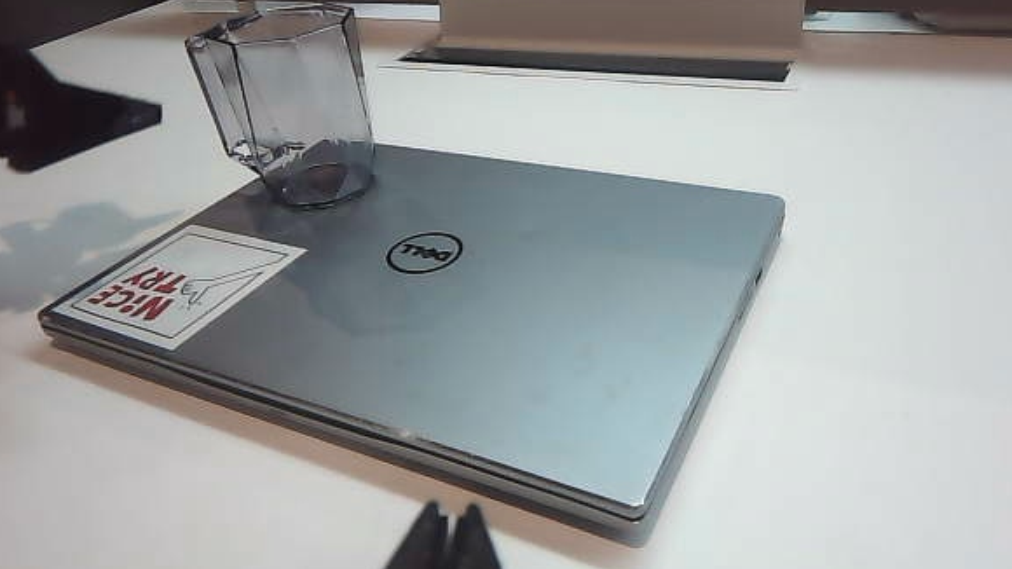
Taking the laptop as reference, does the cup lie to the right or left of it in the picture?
left
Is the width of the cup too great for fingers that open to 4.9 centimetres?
yes
